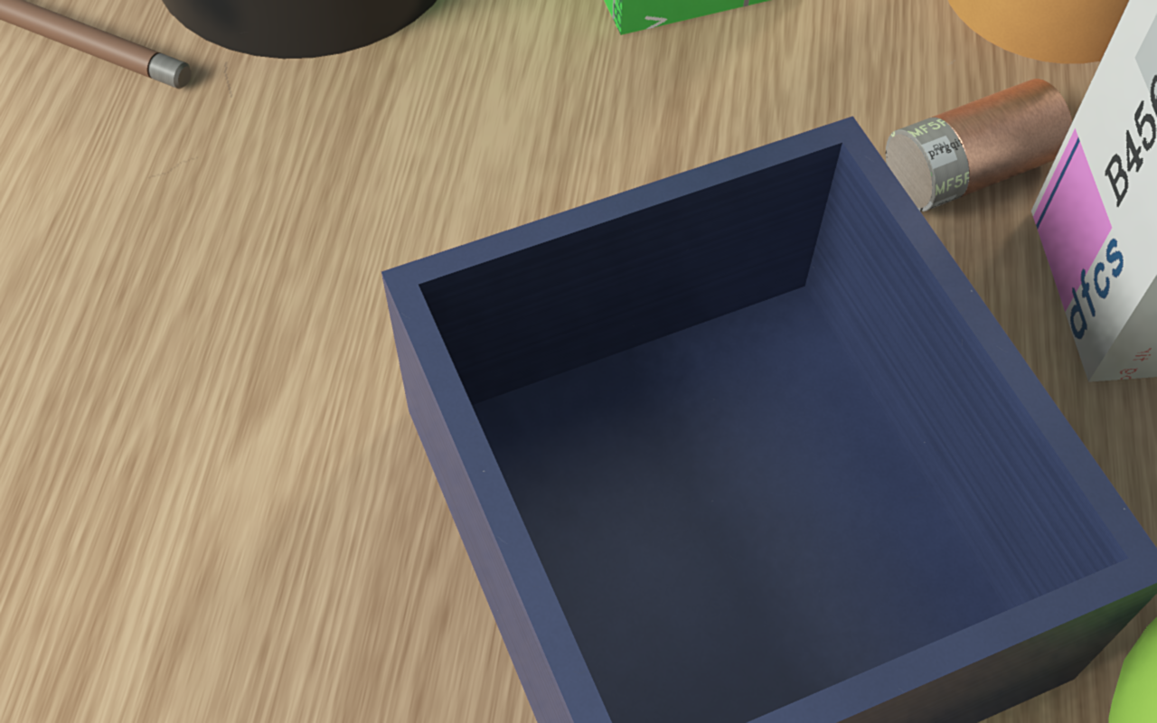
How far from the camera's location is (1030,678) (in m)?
0.314

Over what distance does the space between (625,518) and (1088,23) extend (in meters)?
0.227

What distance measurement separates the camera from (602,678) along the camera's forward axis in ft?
1.105

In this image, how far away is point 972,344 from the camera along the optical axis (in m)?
0.318

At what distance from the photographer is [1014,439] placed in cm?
31.4

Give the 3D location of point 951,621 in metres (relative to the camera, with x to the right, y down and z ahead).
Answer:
(0.095, 0.066, 0.345)

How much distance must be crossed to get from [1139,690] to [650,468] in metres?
0.133

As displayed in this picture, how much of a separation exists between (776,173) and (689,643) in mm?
121

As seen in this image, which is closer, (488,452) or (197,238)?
(488,452)

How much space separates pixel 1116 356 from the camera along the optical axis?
0.375m

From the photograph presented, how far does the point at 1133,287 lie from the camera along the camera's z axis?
1.162 ft

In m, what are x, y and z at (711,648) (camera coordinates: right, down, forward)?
(0.033, 0.072, 0.341)

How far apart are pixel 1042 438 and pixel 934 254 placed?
5.3cm

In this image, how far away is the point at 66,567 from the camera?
0.354 metres

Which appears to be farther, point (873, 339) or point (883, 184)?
point (873, 339)

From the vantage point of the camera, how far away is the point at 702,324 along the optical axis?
39.2cm

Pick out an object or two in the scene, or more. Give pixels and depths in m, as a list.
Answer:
- battery (979,143): 0.402 m

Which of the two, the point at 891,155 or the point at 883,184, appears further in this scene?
the point at 891,155
